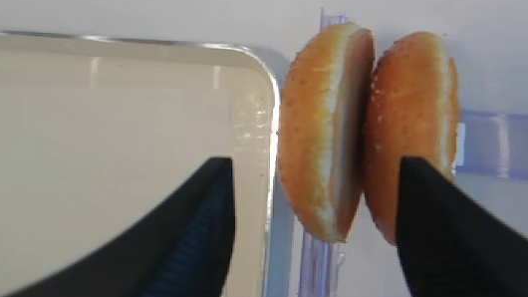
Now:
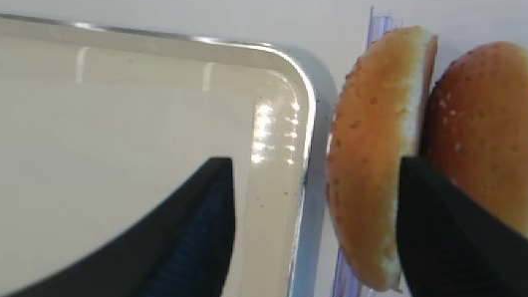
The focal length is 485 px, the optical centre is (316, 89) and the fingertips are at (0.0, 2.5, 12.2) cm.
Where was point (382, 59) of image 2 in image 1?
[313, 48]
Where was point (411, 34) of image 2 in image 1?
[340, 28]
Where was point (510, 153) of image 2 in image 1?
[416, 120]
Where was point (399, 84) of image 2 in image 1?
[324, 68]
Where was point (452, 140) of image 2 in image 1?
[377, 113]
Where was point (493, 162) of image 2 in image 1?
[404, 128]
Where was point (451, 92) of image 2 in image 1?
[378, 75]
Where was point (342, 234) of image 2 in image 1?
[286, 191]
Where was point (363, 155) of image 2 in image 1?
[295, 126]
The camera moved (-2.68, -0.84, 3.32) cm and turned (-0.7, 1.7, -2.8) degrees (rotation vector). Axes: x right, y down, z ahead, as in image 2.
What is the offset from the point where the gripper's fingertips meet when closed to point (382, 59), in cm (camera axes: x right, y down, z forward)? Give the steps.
Same point in image 1: (313, 48)
Lens distortion: small
Corrected for the turn = (313, 48) rotated by (0.7, -1.7, 2.8) degrees = (301, 42)
Shift in x = 301 - 382 = -81 px
Pixels from centre = 301 - 316 = -15 px
Depth = (focal length · move right - pixels from centre · move ahead) / shift = (485 · (-2.68) - (-15) · 3.32) / (-81) = (-1299.8 - (-49.8)) / (-81) = -1250 / (-81) = 15.4 cm
Right of the camera = (x - centre x) · depth / focal length = (382 - 316) · 15.4 / 485 = 2.1 cm
Down from the camera = (y - centre y) · depth / focal length = (59 - 89) · 15.4 / 485 = -1.0 cm
Offset = (right, down, depth) - fingertips = (2.1, -1.0, 15.4) - (0.0, 2.5, 12.2) = (2.1, -3.5, 3.2) cm
Would the fingertips close on that exact spot? no
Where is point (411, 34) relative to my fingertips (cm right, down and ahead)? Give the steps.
Same point in image 1: (340, 28)
Lens distortion: small
Corrected for the turn = (340, 28) rotated by (0.7, -1.7, 2.8) degrees = (329, 23)
Shift in x = 329 - 411 = -82 px
Pixels from centre = 329 - 316 = 13 px
Depth = (focal length · move right - pixels from centre · move ahead) / shift = (485 · (-2.68) - 13 · 3.32) / (-82) = (-1299.8 - 43.16) / (-82) = -1342.96 / (-82) = 16.4 cm
Right of the camera = (x - centre x) · depth / focal length = (411 - 316) · 16.4 / 485 = 3.2 cm
Down from the camera = (y - centre y) · depth / focal length = (34 - 89) · 16.4 / 485 = -1.9 cm
Offset = (right, down, depth) - fingertips = (3.2, -1.9, 16.4) - (0.0, 2.5, 12.2) = (3.2, -4.4, 4.2) cm
Would the fingertips close on that exact spot? no
